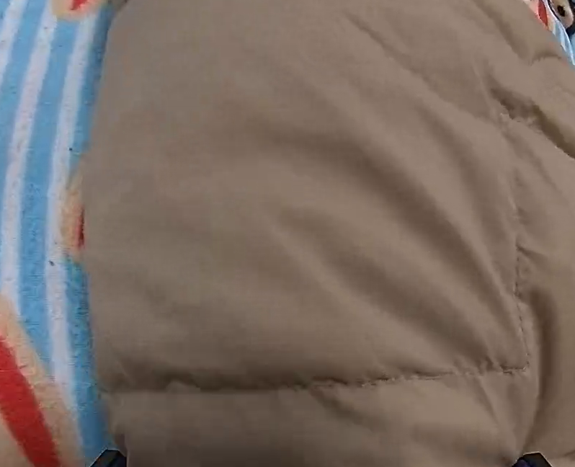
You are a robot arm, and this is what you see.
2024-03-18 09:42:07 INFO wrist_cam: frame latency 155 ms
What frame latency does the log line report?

155 ms

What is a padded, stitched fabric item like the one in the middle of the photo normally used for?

Padded fabric like this is normally used to keep someone warm.

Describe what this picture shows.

A close-up of brown, padded fabric with stitched seams, lying on a colourful cloth with blue and white stripes.

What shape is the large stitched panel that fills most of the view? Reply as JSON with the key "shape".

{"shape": "roughly rectangular"}

Report the point-to-point distance between the tan puffy jacket seen at (x=352, y=266) and pixel (x=222, y=124).

1.5 inches

